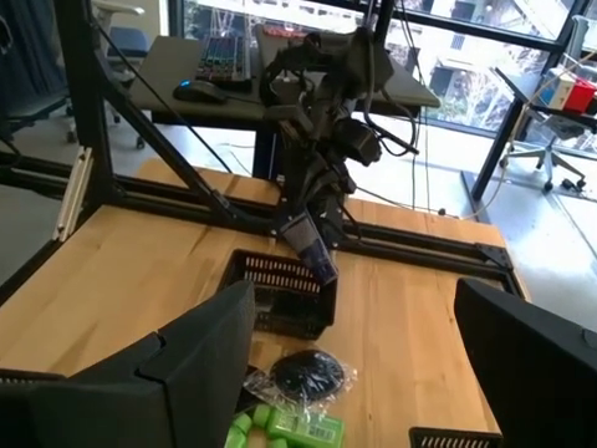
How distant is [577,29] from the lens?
2.69m

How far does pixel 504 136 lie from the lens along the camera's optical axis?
237.8 centimetres

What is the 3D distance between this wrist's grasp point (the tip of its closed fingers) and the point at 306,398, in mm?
390

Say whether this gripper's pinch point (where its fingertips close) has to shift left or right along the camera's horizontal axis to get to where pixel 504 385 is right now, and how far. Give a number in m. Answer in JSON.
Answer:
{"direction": "right", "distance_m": 0.025}

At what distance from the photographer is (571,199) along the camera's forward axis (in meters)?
2.82

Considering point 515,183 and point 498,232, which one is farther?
point 515,183

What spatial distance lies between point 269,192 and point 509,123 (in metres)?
2.07

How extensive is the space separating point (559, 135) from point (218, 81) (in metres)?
2.77

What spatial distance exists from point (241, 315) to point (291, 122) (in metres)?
0.42

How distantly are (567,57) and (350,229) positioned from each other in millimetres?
2991

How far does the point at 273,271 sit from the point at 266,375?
0.16 meters

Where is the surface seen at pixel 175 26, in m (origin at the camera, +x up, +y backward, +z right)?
(1.558, -3.226, -0.964)

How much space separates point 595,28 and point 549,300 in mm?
2204

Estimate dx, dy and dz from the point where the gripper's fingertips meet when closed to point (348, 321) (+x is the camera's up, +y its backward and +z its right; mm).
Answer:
(-123, -473, 56)

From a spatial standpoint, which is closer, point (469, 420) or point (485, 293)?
point (485, 293)

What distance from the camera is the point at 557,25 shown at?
9.610 ft

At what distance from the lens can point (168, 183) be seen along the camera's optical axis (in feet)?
2.56

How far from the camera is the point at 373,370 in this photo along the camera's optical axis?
0.52 metres

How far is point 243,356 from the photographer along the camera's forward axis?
0.310 ft

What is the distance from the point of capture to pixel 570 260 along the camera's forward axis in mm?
2212

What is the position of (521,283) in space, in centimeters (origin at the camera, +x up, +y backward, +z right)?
(-10.3, -67.3, 38.7)

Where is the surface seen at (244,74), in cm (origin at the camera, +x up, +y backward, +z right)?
(40.3, -109.1, -14.4)

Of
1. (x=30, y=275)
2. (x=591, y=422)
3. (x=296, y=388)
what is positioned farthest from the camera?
(x=30, y=275)

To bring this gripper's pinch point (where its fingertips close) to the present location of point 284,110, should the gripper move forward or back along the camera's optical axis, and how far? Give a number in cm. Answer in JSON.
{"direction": "forward", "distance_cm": 36.5}

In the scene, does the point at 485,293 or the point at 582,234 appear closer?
the point at 485,293

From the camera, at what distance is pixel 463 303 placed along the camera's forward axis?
9.9 centimetres

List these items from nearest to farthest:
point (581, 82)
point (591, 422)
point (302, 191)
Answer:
point (591, 422) → point (302, 191) → point (581, 82)
